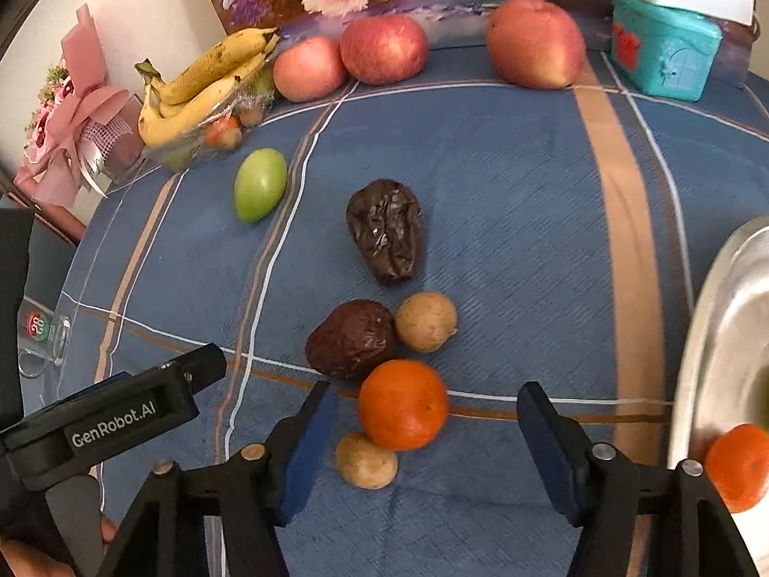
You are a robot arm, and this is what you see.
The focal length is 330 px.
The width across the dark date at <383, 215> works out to 3.4 centimetres.
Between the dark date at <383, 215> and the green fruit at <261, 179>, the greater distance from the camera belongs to the green fruit.
